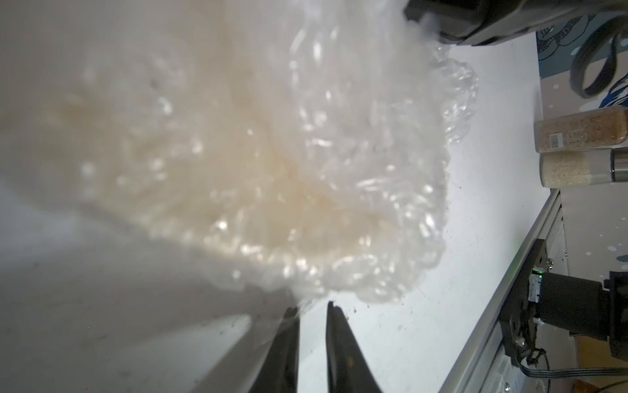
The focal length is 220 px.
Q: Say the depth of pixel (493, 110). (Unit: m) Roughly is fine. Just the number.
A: 0.26
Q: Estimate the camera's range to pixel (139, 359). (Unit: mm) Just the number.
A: 69
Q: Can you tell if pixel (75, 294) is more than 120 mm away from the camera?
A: no
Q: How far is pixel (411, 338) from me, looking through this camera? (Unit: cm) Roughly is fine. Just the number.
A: 15
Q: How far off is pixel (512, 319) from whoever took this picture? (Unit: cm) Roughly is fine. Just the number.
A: 25
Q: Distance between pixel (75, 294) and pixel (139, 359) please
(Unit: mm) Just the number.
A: 27
